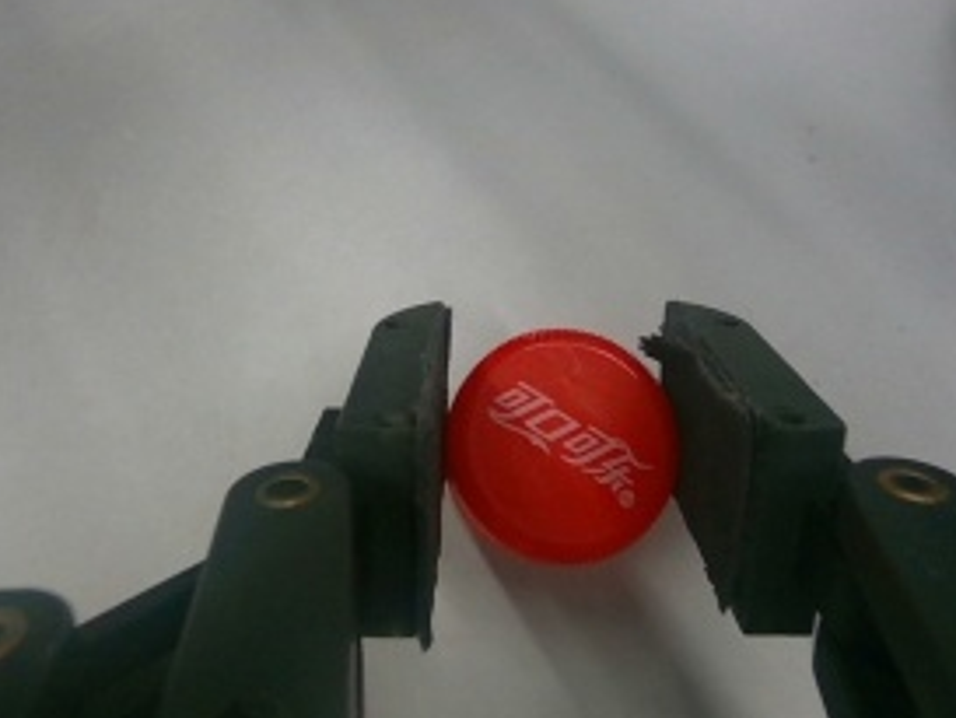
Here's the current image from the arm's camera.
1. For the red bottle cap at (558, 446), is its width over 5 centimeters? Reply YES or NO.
NO
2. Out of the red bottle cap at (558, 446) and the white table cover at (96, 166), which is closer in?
the red bottle cap
